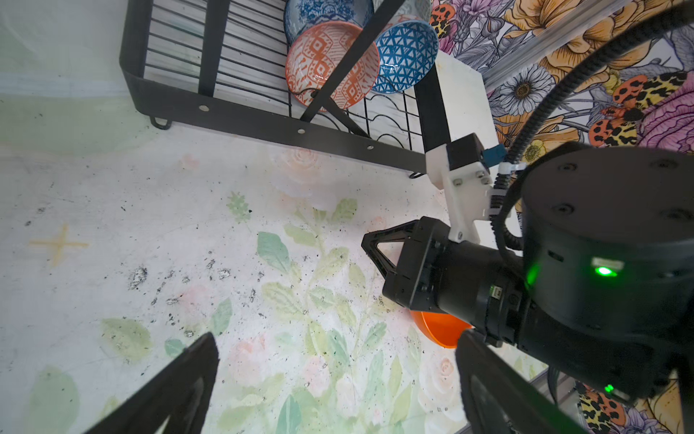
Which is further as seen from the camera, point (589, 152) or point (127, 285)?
point (127, 285)

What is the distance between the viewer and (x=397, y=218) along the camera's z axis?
0.40 m

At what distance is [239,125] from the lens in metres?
0.25

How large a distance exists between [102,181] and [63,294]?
91 mm

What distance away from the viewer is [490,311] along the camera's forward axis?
0.16 metres

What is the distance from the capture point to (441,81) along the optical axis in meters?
0.57

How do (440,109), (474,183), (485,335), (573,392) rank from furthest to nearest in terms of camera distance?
(573,392), (440,109), (474,183), (485,335)

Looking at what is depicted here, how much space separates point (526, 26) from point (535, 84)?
137 millimetres

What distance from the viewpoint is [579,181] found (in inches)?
4.15

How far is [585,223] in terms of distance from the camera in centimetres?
9.3

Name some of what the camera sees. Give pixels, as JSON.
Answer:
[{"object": "black wire dish rack", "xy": [258, 121]}]

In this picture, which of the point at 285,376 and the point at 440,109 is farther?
the point at 440,109

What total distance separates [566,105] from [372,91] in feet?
1.76

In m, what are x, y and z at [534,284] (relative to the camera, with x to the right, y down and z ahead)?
(0.093, 0.033, 0.115)

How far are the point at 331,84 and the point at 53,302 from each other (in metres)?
0.28

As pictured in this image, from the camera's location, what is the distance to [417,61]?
0.40 metres

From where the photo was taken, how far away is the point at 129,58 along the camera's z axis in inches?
7.61

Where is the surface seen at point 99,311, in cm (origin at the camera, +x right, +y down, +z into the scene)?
(-19.6, 7.9, 20.1)
